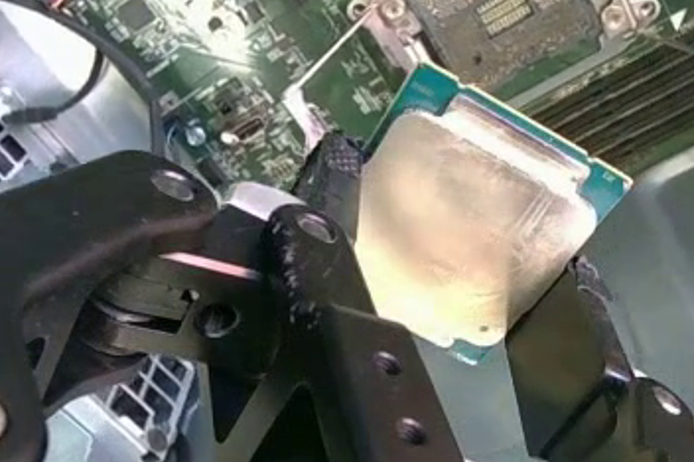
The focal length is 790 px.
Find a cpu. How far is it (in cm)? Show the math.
Pixel: (474, 241)
Opposite edges: (373, 138), (552, 283)
Span in pixels = sqrt((552 - 373)^2 + (283 - 138)^2) = 230 px
Real span ≈ 4.4 cm
Distance from the camera = focal length * real span / span in pixels = 790 * 4.4 / 230 = 15.1 cm
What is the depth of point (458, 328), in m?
0.156
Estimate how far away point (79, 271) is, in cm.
8.3
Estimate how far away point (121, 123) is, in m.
0.341
